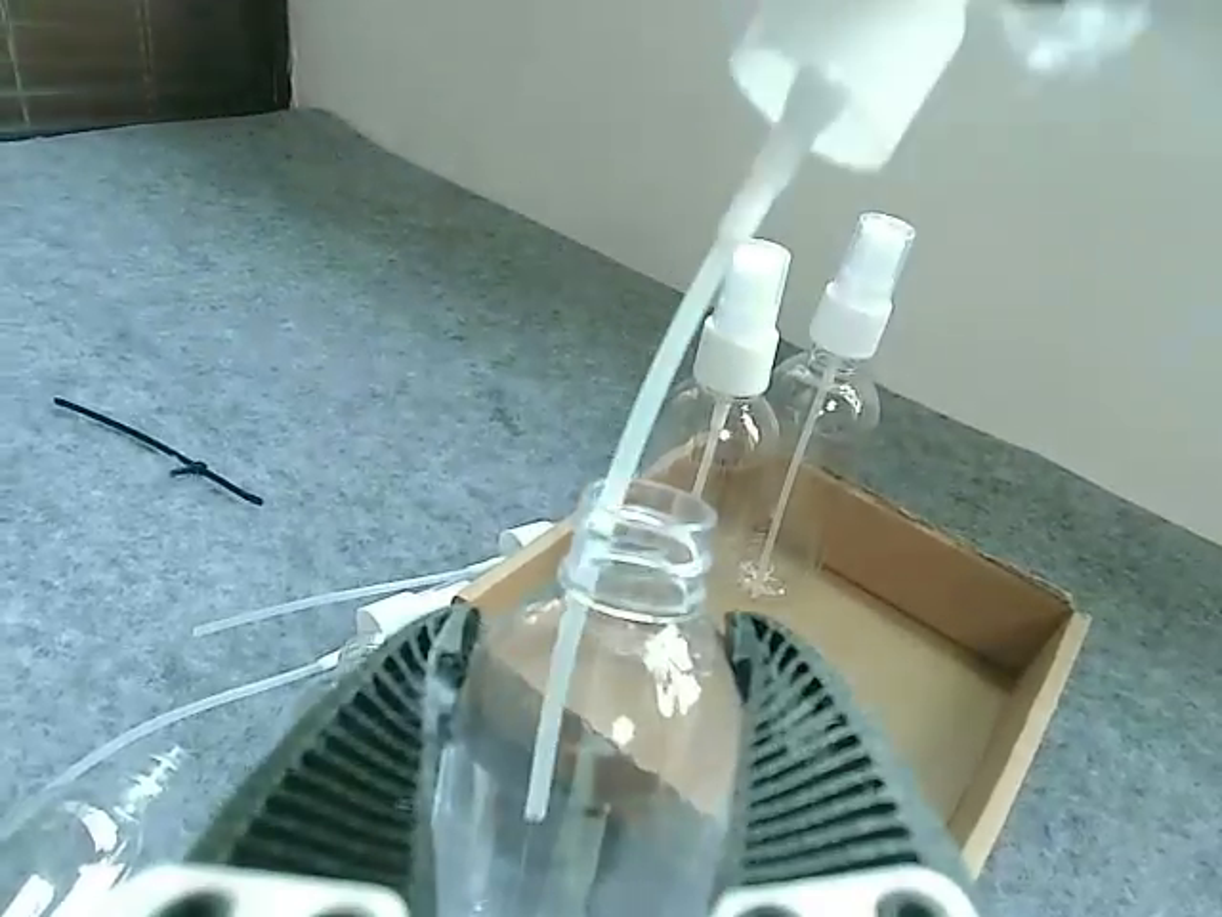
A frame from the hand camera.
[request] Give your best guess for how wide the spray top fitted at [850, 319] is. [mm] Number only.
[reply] 17
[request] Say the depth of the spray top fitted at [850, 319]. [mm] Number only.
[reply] 270
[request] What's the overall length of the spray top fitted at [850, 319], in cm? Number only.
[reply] 4.4
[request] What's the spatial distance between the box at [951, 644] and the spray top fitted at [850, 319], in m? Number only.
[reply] 0.137
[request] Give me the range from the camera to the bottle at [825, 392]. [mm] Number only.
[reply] 287
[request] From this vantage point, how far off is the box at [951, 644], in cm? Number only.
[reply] 32.6
